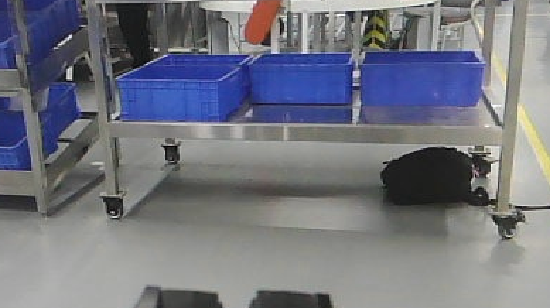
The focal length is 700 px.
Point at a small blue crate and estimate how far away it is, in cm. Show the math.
Location: (398, 78)
Endpoints: (361, 79), (481, 79)
Size in the image = 481 − 361 = 120 px
Real size ≈ 42.3 cm
Distance = focal length × real size / size in the image = 700 × 42.3 / 120 = 246.7 cm
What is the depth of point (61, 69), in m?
2.86
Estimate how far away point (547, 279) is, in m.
2.02
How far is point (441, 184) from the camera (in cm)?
260.1
